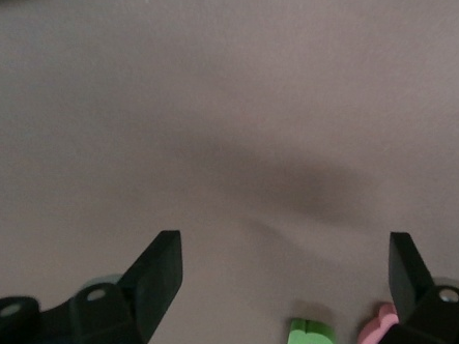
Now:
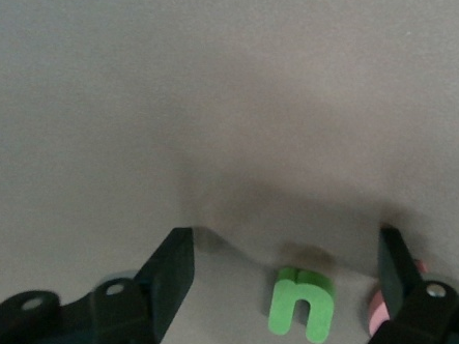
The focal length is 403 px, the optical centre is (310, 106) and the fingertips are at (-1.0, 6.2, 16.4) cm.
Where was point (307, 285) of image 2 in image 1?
[314, 334]
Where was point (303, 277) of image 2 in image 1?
[310, 326]
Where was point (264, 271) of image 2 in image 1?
[281, 322]
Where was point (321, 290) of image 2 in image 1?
[325, 338]
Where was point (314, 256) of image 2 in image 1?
[319, 310]
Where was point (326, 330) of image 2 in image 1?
out of view
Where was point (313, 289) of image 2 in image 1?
[318, 337]
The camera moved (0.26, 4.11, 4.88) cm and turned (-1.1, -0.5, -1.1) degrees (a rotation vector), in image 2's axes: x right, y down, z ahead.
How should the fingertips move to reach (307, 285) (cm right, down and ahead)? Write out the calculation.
Same point in image 1: (314, 334)
Lens distortion: small
Without the rotation = (314, 334) rotated by (1.1, 0.5, 1.1) degrees = (313, 324)
Disparity in y = 324 - 285 = 39 px
Pixels from centre = 324 - 106 = 218 px
Depth = (focal length × move down - pixels from centre × move ahead) / disparity = (403 × 4.11 - 218 × 4.88) / 39 = (1656.33 - 1063.84) / 39 = 592.49 / 39 = 15.2 cm
Right of the camera = (x - centre x) × depth / focal length = (307 - 310) × 15.2 / 403 = -0.1 cm
Down from the camera = (y - centre y) × depth / focal length = (285 - 106) × 15.2 / 403 = 6.8 cm
From the fingertips = (right, down, depth) - fingertips = (-0.1, 6.8, 15.2) - (-1.0, 6.2, 16.4) = (0.9, 0.6, -1.2) cm
If I closed now, would that point be between the fingertips? yes
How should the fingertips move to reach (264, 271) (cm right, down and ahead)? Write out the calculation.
Same point in image 1: (281, 322)
Lens distortion: small
Without the rotation = (281, 322) rotated by (1.1, 0.5, 1.1) degrees = (281, 311)
Disparity in y = 311 - 271 = 40 px
Pixels from centre = 311 - 106 = 205 px
Depth = (focal length × move down - pixels from centre × move ahead) / disparity = (403 × 4.11 - 205 × 4.88) / 40 = (1656.33 - 1000.4) / 40 = 655.93 / 40 = 16.4 cm
Right of the camera = (x - centre x) × depth / focal length = (264 - 310) × 16.4 / 403 = -1.9 cm
Down from the camera = (y - centre y) × depth / focal length = (271 - 106) × 16.4 / 403 = 6.7 cm
From the fingertips = (right, down, depth) - fingertips = (-1.9, 6.7, 16.4) - (-1.0, 6.2, 16.4) = (-0.9, 0.5, 0.0) cm
If I closed now, would that point be between the fingertips? yes
